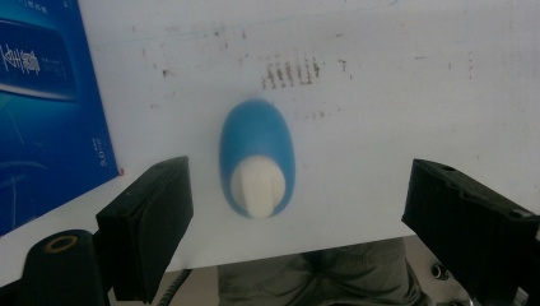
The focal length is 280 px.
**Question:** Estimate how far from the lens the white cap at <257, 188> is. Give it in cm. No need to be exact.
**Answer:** I'd say 16 centimeters.

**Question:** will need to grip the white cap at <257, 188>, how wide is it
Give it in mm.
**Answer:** 33 millimeters wide.

